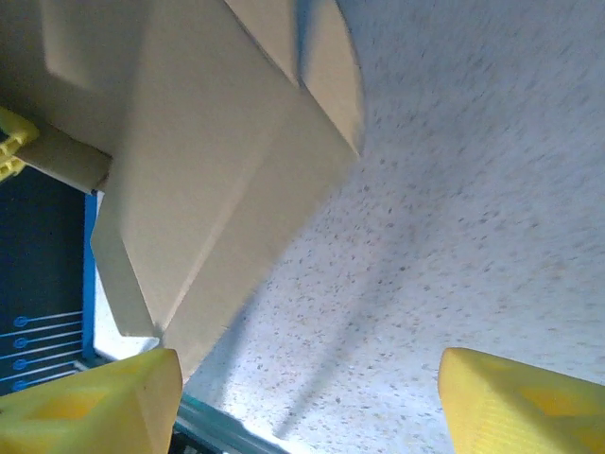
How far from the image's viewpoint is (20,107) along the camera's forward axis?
0.307 metres

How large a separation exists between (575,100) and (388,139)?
12.7 centimetres

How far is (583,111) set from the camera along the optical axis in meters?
0.228

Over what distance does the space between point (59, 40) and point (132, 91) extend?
0.077 meters

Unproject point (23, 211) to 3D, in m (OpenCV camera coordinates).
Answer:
(-0.475, -0.033, 0.619)

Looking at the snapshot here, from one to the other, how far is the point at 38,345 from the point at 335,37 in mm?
764

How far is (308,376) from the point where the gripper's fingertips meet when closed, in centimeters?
28.4

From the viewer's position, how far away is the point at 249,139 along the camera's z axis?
155 millimetres

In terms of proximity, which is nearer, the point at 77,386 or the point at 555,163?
the point at 77,386

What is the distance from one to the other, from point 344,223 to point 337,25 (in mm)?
235

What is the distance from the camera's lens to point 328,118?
4.74 inches

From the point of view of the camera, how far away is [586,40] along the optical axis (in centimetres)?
22.7

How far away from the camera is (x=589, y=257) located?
22.5cm

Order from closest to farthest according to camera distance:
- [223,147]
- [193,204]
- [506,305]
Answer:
[223,147] → [193,204] → [506,305]

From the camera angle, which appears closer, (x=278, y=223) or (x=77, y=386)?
(x=77, y=386)

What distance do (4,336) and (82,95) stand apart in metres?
0.539

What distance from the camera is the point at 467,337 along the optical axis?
0.879ft

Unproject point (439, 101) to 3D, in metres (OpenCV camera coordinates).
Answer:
(0.104, -0.099, 0.282)

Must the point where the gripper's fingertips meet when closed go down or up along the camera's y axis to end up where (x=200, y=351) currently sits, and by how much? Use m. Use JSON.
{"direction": "down", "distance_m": 0.030}

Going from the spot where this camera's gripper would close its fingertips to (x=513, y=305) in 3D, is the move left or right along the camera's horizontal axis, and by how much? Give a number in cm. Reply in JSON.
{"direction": "right", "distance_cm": 14.1}

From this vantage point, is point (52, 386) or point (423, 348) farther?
point (423, 348)

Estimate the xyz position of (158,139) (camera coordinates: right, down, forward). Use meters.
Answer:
(-0.086, -0.054, 0.219)

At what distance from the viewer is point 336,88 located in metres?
0.114

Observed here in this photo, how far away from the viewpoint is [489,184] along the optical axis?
0.260 m

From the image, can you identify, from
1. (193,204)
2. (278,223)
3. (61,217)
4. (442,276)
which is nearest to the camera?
(278,223)

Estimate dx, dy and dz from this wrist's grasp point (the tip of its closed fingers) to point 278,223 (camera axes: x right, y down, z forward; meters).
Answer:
(-0.011, -0.037, 0.053)

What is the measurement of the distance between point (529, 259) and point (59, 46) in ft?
1.181
